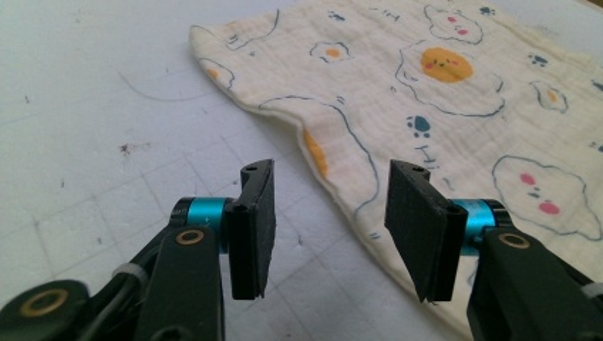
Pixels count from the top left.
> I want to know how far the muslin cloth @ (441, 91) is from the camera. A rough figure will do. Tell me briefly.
I'd estimate 207 mm.
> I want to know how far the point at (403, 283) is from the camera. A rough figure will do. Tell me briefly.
I'd estimate 125 mm.
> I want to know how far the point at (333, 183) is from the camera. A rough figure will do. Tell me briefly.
I'd estimate 148 mm.
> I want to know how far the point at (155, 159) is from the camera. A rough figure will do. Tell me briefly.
I'd estimate 140 mm.
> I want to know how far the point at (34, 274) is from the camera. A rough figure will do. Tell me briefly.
I'd estimate 105 mm.
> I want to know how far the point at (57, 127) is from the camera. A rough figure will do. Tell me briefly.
I'd estimate 142 mm.
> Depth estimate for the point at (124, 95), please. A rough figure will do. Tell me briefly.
Depth: 160 mm.
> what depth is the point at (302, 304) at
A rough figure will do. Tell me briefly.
Roughly 114 mm.
